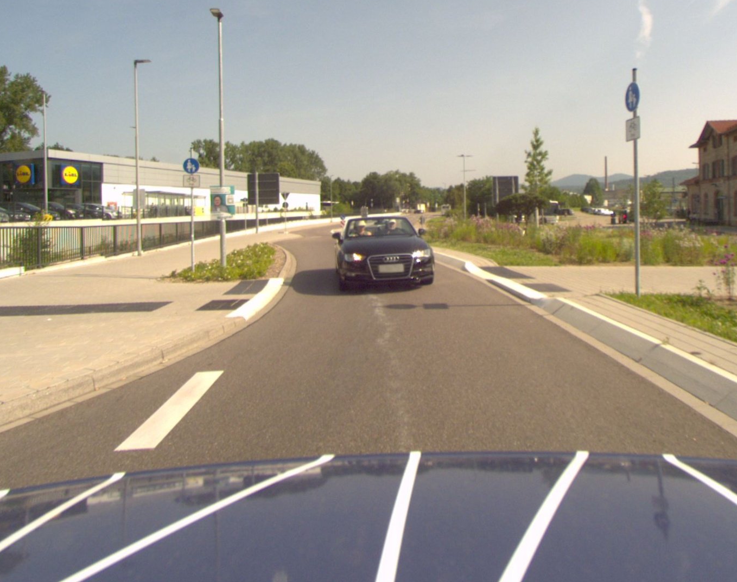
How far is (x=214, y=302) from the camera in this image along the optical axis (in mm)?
9237

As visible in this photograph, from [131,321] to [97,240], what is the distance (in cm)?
1251

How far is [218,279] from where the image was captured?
1181 centimetres

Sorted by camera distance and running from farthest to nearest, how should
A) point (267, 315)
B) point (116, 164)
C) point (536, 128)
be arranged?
point (116, 164) → point (536, 128) → point (267, 315)

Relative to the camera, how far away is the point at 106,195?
56.6m

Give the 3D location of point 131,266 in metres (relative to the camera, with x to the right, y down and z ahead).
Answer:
(-7.86, -0.94, 17.58)

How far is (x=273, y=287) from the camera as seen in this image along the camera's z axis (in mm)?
10799

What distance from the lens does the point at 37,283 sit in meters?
13.2

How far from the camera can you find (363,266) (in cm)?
876

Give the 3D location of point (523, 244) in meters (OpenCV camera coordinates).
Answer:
(4.98, -1.46, 15.18)

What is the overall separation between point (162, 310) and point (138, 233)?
14.0 meters

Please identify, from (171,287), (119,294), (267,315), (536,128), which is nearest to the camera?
(267,315)

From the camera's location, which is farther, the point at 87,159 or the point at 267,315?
the point at 87,159

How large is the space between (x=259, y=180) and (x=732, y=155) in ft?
143

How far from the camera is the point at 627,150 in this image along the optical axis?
21.0ft

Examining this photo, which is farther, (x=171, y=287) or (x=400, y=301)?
(x=171, y=287)

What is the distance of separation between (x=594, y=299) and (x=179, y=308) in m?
6.83

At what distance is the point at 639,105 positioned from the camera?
19.6ft

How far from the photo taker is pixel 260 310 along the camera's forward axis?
27.5 feet

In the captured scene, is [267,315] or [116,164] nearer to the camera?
[267,315]

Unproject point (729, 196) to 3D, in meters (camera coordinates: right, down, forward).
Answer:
(33.62, -8.53, 42.07)

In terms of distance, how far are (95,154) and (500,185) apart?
45099mm

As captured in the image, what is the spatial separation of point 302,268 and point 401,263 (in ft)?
19.5
